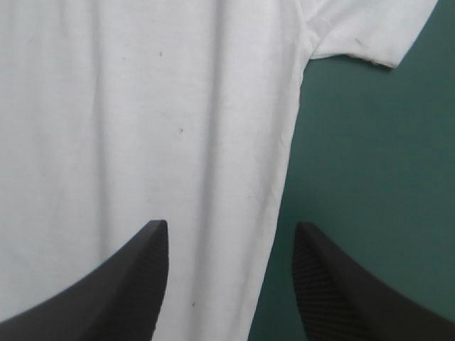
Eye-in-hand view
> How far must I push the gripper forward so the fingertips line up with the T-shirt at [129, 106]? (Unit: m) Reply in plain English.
Counting only the direction the gripper points, the T-shirt at [129, 106] is ahead of the jaw tips by 0.133 meters.
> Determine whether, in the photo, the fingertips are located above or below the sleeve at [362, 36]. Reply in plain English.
The fingertips appear below the sleeve at [362, 36] in the photo.
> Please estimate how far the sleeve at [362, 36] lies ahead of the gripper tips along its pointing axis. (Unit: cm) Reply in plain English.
To be level with the sleeve at [362, 36], the gripper must still advance 14.3 centimeters.
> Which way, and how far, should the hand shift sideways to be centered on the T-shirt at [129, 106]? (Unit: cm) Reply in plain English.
Measured left/right from the fingertips, the T-shirt at [129, 106] sits 6.8 centimeters to the left.
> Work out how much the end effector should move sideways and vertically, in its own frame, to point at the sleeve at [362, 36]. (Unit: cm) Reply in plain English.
To center the sleeve at [362, 36] on the tool axis, the gripper moves 8.8 centimeters to the right and 6.3 centimeters up.
